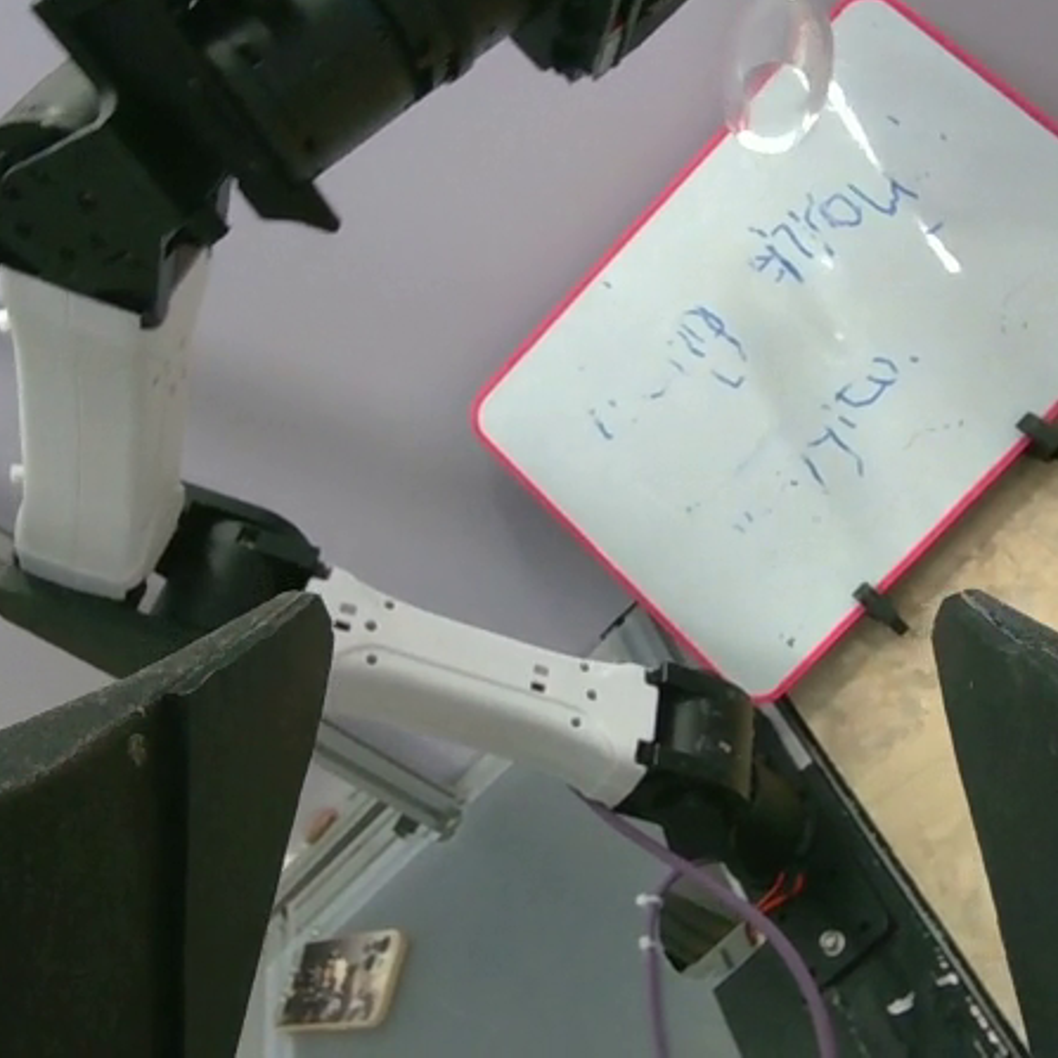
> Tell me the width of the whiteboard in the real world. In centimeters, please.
approximately 29.4cm
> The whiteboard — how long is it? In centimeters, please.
approximately 41.3cm
